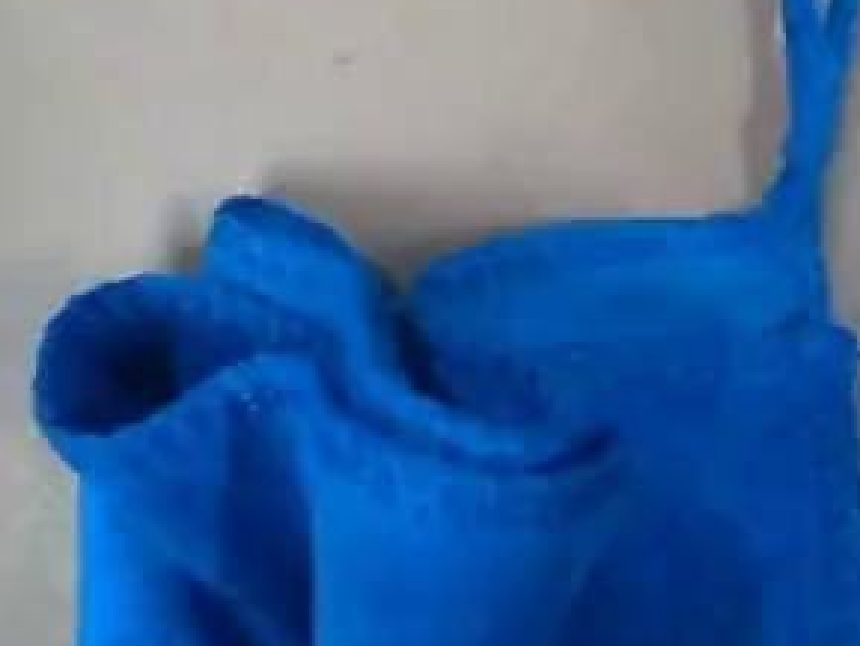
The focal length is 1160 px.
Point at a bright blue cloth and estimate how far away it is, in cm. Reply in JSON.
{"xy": [519, 519], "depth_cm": 13.0}
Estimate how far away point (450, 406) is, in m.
0.142
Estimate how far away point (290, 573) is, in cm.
14.3
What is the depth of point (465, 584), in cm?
13.1
